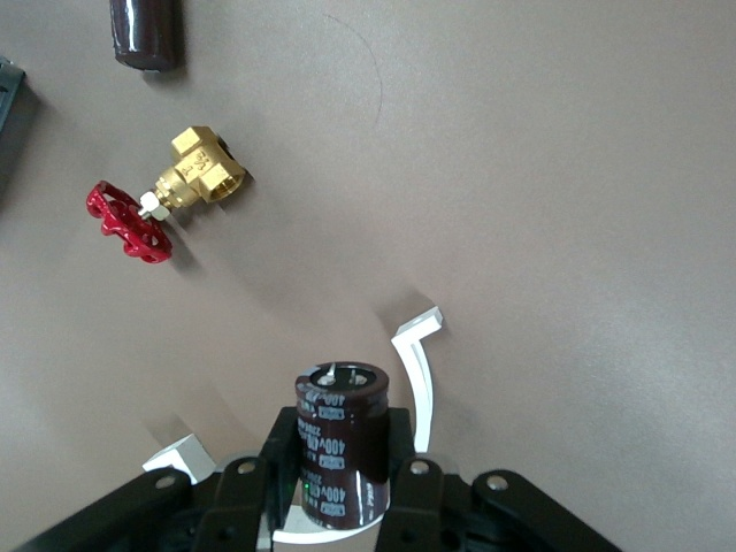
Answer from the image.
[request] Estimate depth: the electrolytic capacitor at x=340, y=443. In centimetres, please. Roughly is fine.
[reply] Around 13cm.
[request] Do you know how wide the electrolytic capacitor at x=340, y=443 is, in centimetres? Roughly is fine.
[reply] That'd be about 3cm.
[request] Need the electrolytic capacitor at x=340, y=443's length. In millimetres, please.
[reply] Roughly 51mm at its longest.
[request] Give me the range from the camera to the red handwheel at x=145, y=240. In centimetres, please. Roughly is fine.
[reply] About 23cm from the camera.
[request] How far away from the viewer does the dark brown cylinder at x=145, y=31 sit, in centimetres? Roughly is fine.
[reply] 23cm.
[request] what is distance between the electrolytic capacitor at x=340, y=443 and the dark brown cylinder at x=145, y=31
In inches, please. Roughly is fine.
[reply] Approximately 9in.
